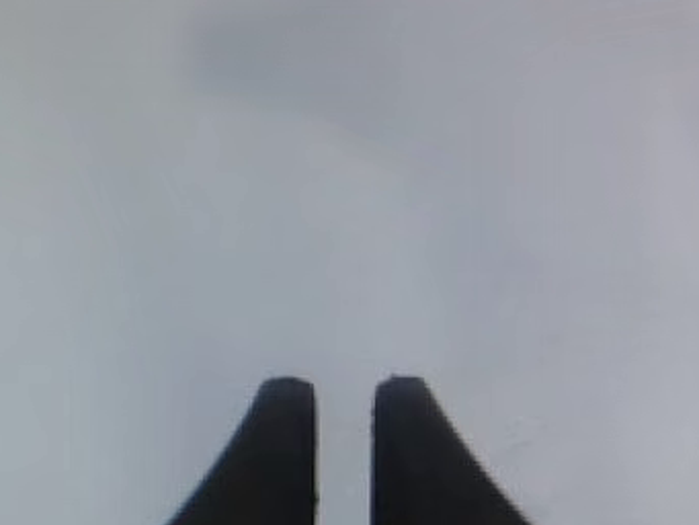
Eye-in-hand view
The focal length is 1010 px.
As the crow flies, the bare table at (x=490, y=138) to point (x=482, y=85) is 2 cm.
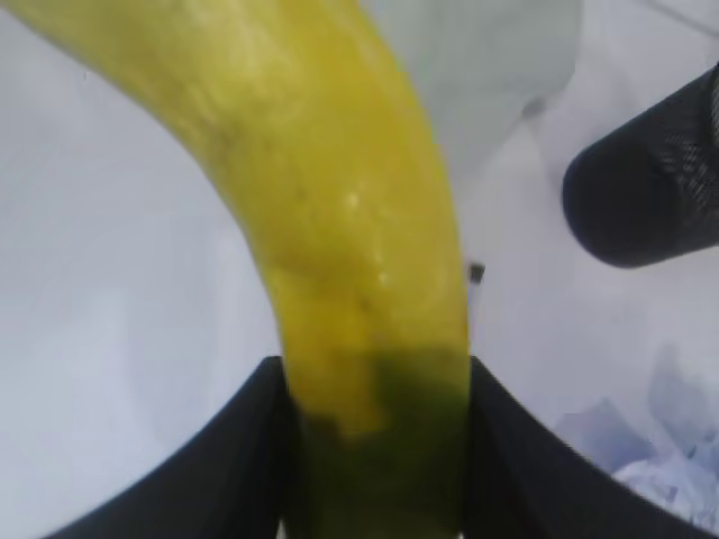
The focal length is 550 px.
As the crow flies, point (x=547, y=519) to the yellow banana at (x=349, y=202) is 5 cm.
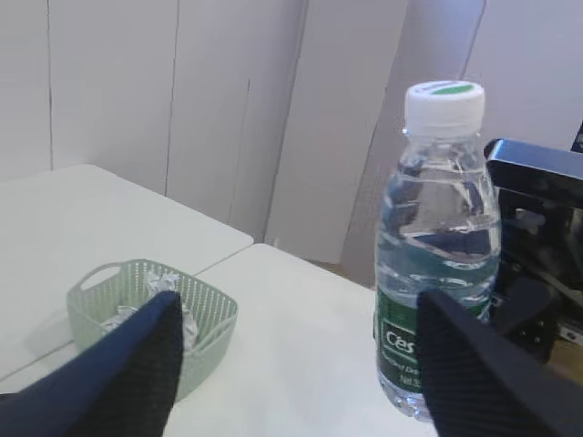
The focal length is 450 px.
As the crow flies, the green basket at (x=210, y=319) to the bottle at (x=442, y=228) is 52 cm.
